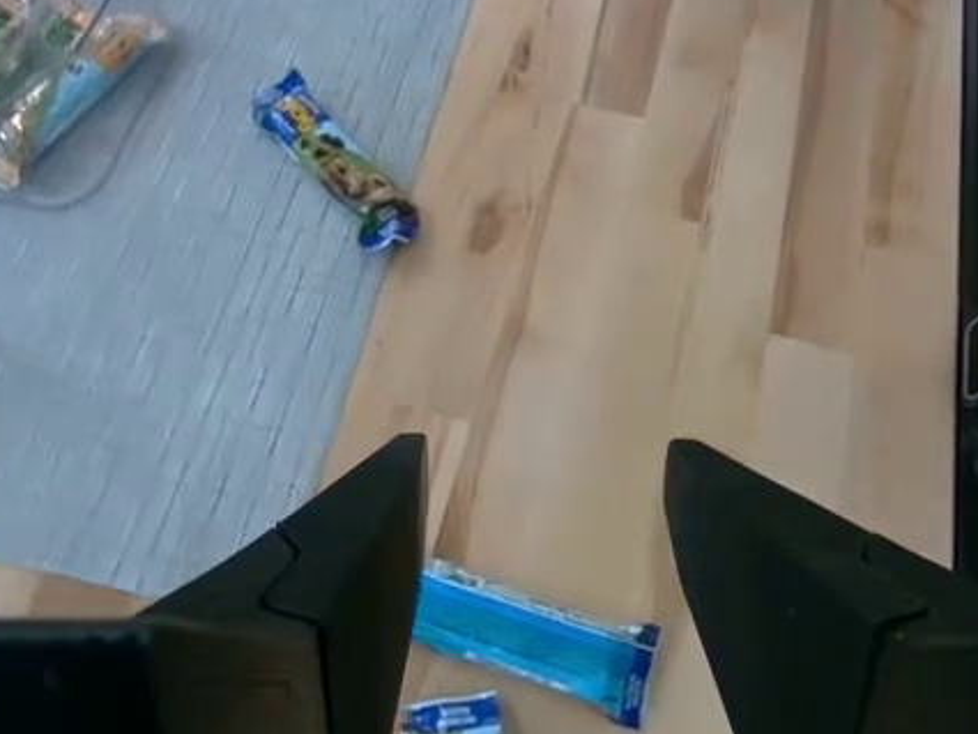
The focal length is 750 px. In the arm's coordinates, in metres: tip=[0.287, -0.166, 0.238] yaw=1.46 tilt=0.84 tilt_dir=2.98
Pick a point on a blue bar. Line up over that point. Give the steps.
Blue bar: at (532, 640)
Where the gripper would land: (485, 649)
Error right in the picture ≈ 0.020 m
Error up in the picture ≈ 0.004 m
Picture right, in the arm's axes = (cos(yaw), sin(yaw)) = (cos(1.46), sin(1.46)) = (0.111, 0.994)
Picture up, in the arm's axes = (-sin(yaw), cos(yaw)) = (-0.994, 0.111)
Move = error right * picture right + error up * picture up = 0.020 * (0.111, 0.994) + 0.004 * (-0.994, 0.111) = (-0.002, 0.020) m
New position = tip + move = (0.287, -0.166) + (-0.002, 0.020) = (0.285, -0.146) m
Length of the move = sqrt((-0.002)^2 + 0.020^2) = 0.02010 m
Already lined up (within 0.02 m)? 0.02010 >= 0.02, so no
